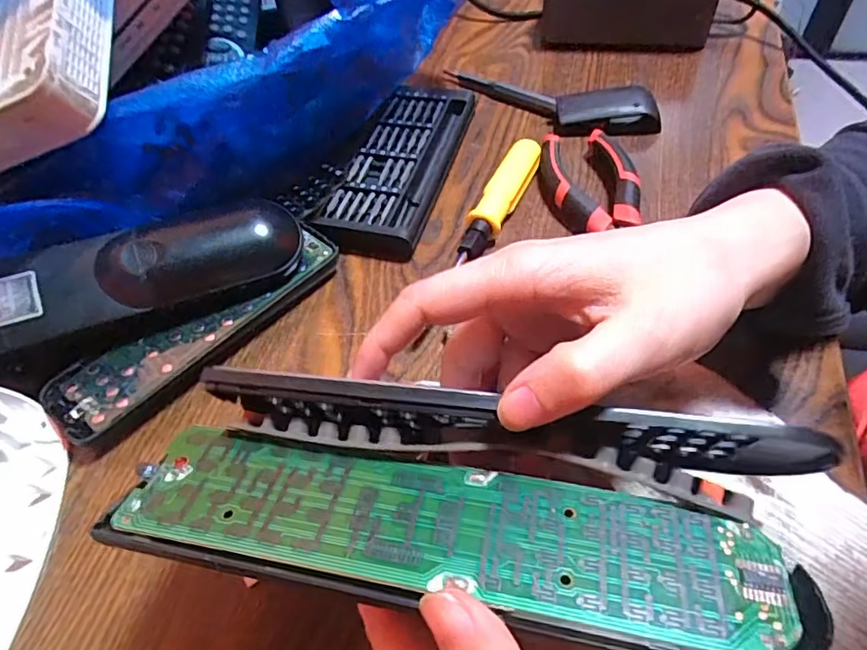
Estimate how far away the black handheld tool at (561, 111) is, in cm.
39.6
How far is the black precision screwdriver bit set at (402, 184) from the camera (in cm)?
35.9
